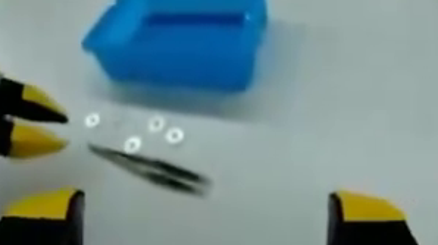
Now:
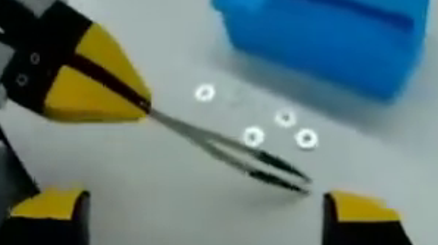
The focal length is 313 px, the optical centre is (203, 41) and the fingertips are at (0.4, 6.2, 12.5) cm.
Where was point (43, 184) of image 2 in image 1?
out of view
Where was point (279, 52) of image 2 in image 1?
[144, 72]
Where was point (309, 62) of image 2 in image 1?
[167, 75]
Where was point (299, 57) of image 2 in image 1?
[159, 73]
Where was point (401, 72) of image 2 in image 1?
[249, 62]
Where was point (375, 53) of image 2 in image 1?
[219, 53]
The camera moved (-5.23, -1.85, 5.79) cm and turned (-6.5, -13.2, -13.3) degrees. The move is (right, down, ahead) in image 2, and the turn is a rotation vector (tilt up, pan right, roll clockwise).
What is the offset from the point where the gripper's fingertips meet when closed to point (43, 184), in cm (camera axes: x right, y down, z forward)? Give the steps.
Match in image 1: out of view, so can't triangulate
Estimated depth ≈ 22.0 cm
Right of the camera ≈ -13.6 cm
Down from the camera ≈ 12.1 cm
From the fingertips = (right, down, depth) − fingertips = (-13.6, 12.1, 22.0) − (0.4, 6.2, 12.5) = (-14.0, 5.9, 9.5) cm
Between the fingers? no
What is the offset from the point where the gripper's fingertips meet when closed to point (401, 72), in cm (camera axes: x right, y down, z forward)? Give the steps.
Match in image 1: (249, 62)
Lens distortion: too large to triangulate
Estimated depth ≈ 17.7 cm
Right of the camera ≈ 13.2 cm
Down from the camera ≈ 2.1 cm
From the fingertips = (right, down, depth) − fingertips = (13.2, 2.1, 17.7) − (0.4, 6.2, 12.5) = (12.8, -4.1, 5.2) cm
Between the fingers? no
